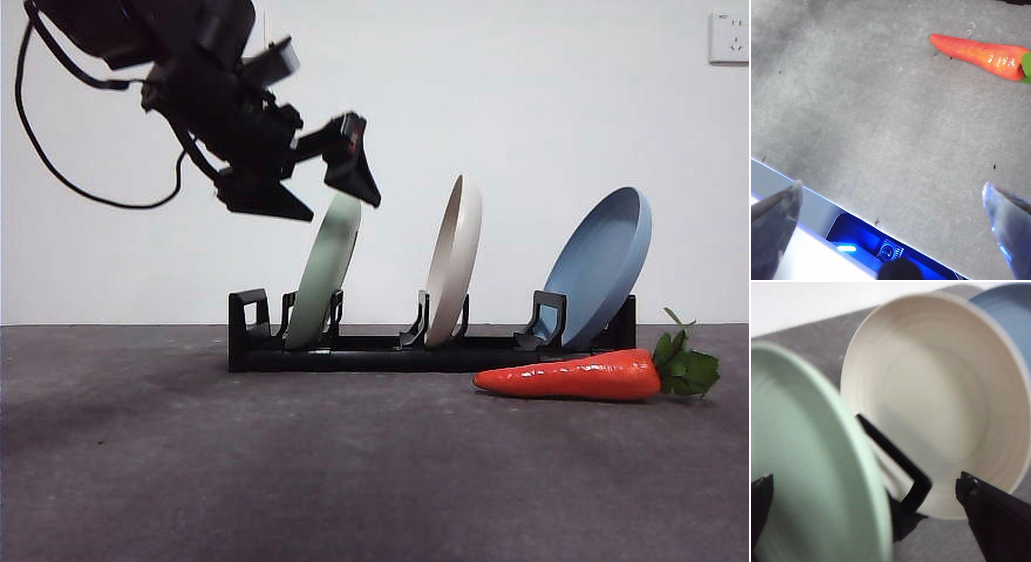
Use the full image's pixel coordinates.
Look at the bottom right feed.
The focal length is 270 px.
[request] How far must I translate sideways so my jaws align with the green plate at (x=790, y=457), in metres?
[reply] Left: 0.059 metres
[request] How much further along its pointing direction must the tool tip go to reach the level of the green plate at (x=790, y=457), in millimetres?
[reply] 74 millimetres
